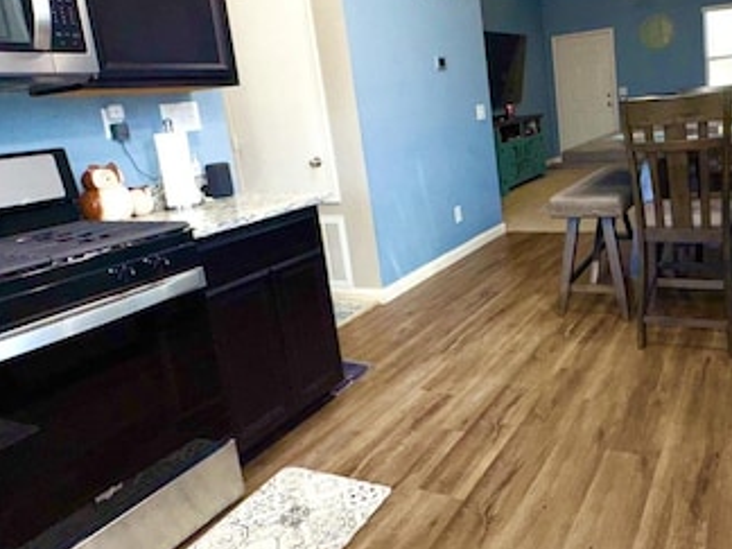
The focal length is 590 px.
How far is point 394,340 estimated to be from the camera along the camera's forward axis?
10.1 feet

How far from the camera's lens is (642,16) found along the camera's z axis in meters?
7.24

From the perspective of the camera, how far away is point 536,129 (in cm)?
736

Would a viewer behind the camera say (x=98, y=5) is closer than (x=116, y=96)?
Yes

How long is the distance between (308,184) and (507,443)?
86.0 inches

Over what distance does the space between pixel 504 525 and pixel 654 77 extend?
764 centimetres

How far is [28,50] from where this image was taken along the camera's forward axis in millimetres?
1754

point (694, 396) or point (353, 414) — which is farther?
point (353, 414)

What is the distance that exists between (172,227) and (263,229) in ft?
1.27

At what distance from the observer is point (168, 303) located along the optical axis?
1.83 m

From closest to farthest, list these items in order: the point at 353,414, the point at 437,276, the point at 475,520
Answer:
1. the point at 475,520
2. the point at 353,414
3. the point at 437,276

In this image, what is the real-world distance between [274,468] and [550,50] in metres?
7.96

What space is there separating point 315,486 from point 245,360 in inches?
18.7

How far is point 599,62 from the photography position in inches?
309

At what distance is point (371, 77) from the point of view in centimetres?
342

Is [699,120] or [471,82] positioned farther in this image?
[471,82]

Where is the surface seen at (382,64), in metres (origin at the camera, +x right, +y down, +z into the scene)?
(0.13, -1.28, 3.50)

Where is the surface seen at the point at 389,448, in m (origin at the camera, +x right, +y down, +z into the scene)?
(0.12, 0.59, 2.16)

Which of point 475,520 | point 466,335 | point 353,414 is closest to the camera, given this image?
point 475,520

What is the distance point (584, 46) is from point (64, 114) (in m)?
7.66

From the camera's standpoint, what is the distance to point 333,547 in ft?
5.82

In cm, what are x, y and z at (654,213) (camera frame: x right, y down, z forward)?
(136, -28, 252)

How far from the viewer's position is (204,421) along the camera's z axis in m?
1.98
